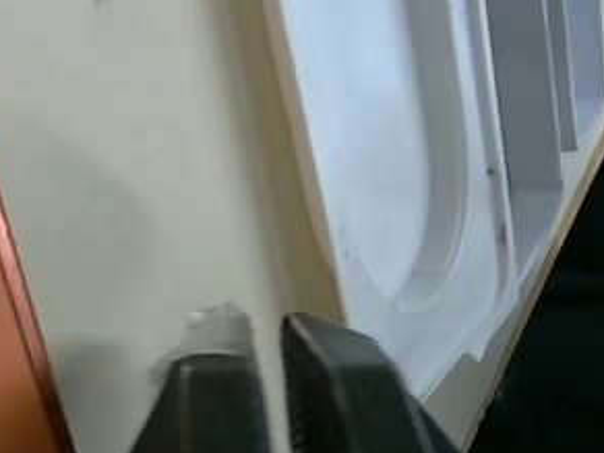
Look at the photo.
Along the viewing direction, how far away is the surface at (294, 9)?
141 millimeters
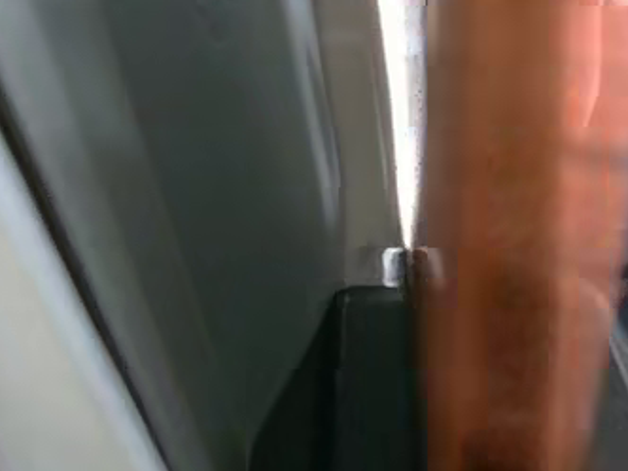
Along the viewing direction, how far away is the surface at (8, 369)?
74 millimeters
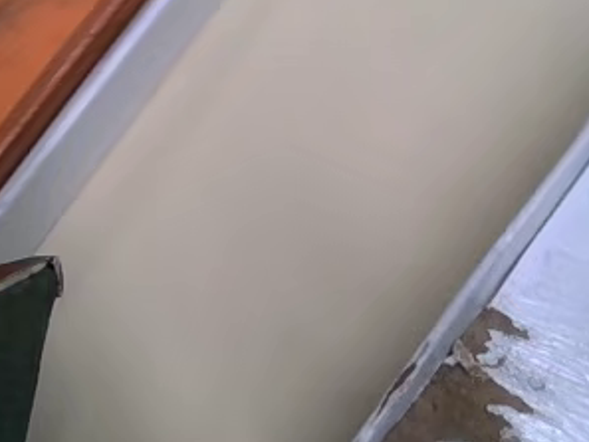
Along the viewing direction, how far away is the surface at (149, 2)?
147 millimeters
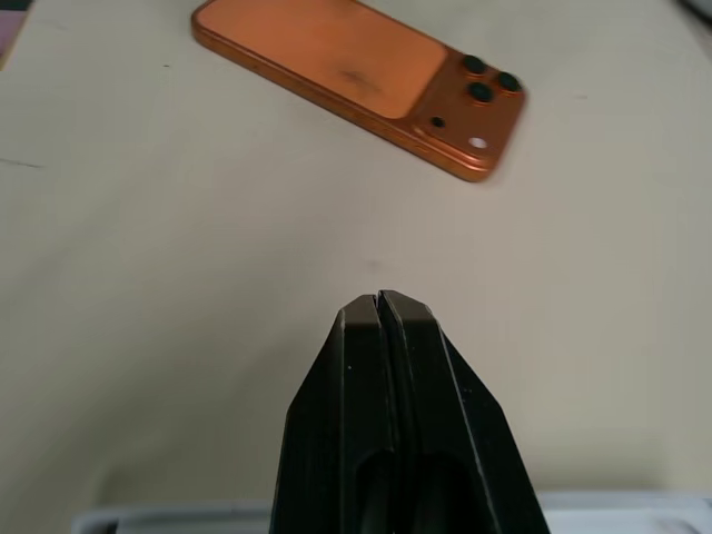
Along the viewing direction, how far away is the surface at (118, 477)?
120 millimeters
